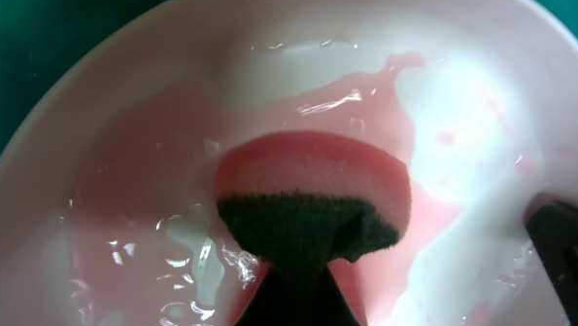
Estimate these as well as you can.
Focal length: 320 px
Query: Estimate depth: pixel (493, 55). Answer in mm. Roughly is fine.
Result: 90 mm
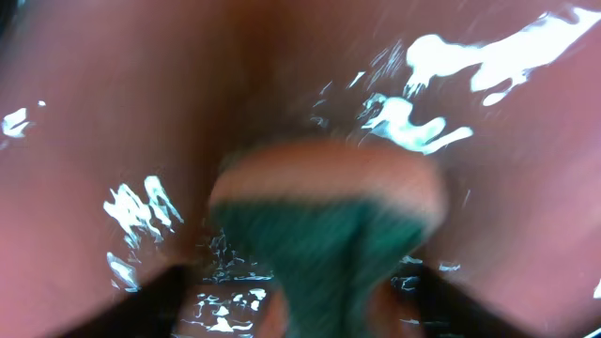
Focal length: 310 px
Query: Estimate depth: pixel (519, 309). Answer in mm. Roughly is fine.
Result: 93 mm
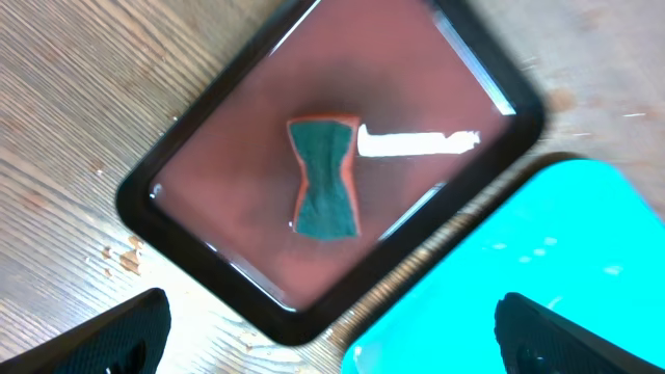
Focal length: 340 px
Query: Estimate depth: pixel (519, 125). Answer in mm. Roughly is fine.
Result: 267 mm
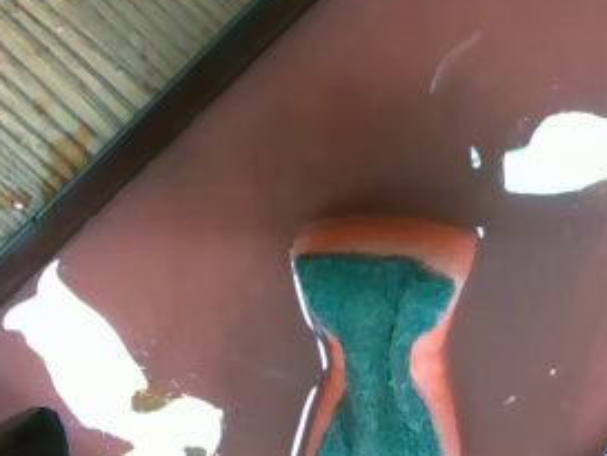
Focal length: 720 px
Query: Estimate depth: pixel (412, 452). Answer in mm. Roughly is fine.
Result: 212 mm
